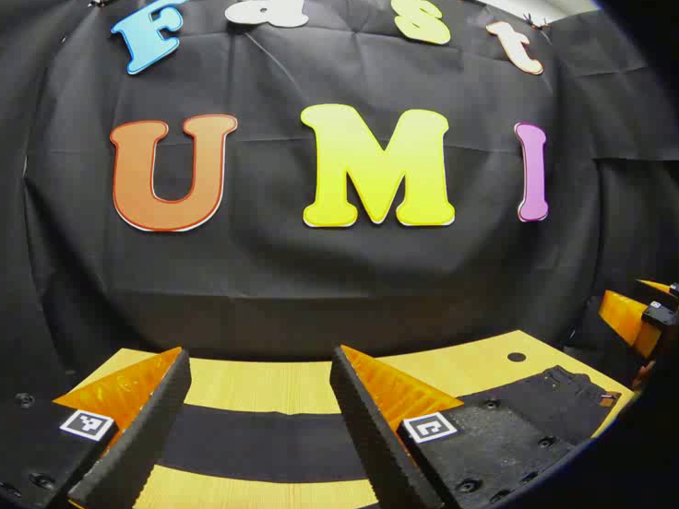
Find the depth of the dark jeans at 255,441. -> 32.8 centimeters
Find the depth of the light wooden counter at 272,387. -> 48.9 centimeters
Find the depth of the surface at 403,344. -> 64.6 centimeters
Find the depth of the surface at 118,41. -> 45.1 centimeters
Find the depth of the surface at 194,305. -> 54.4 centimeters
